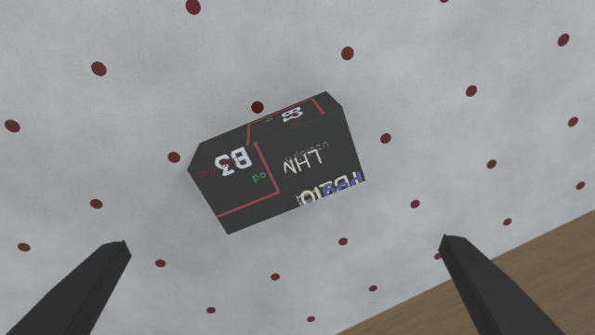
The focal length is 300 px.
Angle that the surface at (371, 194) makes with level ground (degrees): 0
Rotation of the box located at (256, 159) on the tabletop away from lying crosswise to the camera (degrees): 21
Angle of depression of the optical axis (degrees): 64
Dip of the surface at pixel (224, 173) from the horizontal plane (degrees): 0
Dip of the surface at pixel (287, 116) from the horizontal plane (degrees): 90
